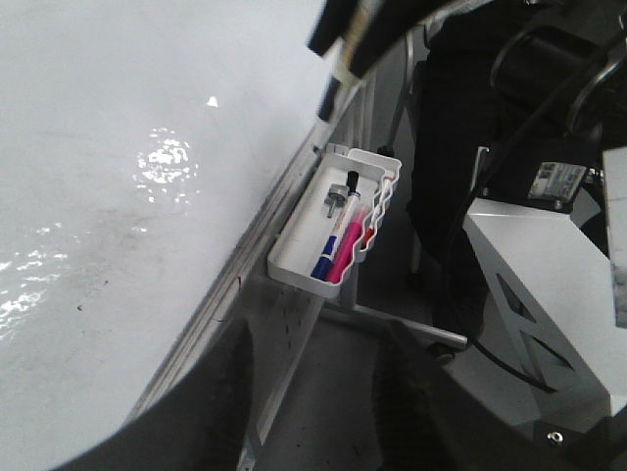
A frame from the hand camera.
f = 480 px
true distance pixel <5, 29> to pixel <305, 99>:
9.1 inches.
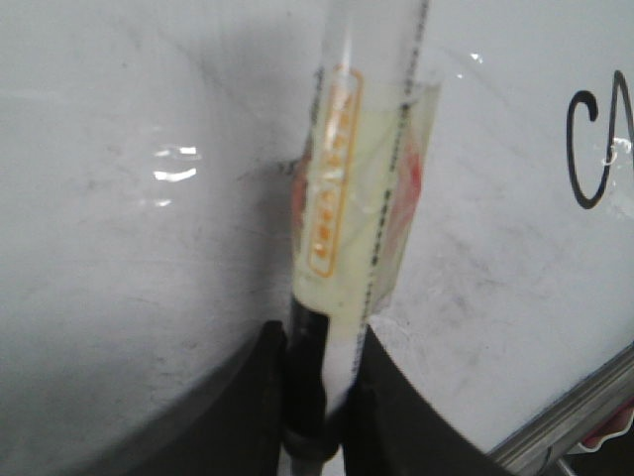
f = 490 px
true distance pixel <418, 198> to pixel <556, 84>:
2.5 inches.
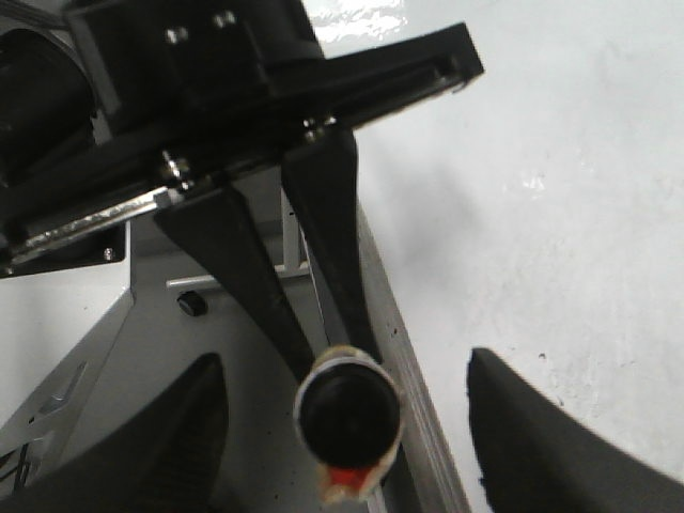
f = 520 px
true distance pixel <372, 177> to pixel <389, 46>:
6.4 inches.
